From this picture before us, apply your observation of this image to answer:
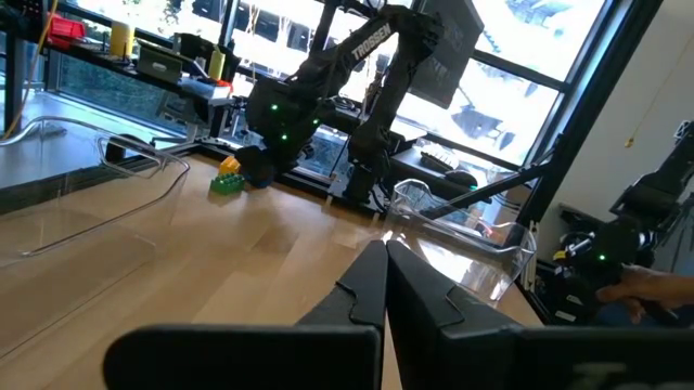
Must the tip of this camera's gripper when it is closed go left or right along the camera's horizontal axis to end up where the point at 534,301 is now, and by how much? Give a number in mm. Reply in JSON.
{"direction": "right", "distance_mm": 323}

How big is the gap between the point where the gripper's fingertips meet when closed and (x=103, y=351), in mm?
270

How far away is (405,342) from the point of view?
77 mm

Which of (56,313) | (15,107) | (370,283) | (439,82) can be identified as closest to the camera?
(370,283)

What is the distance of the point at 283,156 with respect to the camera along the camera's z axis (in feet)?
2.083

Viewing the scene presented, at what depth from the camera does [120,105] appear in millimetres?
3345

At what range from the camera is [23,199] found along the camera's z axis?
1.288 ft

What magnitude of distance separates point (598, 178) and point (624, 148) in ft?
0.996

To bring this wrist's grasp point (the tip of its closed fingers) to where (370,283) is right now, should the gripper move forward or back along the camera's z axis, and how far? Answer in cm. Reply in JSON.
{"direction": "back", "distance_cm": 3.4}

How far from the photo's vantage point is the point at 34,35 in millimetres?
1769

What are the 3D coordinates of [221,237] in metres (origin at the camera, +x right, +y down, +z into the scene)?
(-0.175, 0.054, 0.476)

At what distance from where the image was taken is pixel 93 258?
354 mm

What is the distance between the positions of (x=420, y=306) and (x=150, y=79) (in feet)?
7.175

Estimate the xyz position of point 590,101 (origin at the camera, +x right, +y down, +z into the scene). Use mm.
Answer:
(462, -186, 667)

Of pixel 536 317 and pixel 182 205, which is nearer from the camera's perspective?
pixel 182 205

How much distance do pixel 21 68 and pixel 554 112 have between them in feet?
13.638

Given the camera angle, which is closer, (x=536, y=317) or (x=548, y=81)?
(x=536, y=317)

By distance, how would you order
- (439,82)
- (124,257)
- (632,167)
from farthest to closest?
(632,167)
(439,82)
(124,257)

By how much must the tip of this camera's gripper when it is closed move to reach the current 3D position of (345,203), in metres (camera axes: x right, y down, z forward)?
(-0.020, -0.009, 0.639)

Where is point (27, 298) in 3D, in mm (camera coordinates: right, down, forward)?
(-265, 82, 285)

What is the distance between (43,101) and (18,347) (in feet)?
13.091

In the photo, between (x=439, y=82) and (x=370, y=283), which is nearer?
(x=370, y=283)

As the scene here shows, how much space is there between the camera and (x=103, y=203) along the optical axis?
0.456 metres

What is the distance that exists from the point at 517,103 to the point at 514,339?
12.469 ft

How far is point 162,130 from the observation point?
335.4cm

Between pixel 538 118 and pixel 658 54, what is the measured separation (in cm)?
95.9

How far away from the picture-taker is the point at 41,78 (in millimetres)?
3294
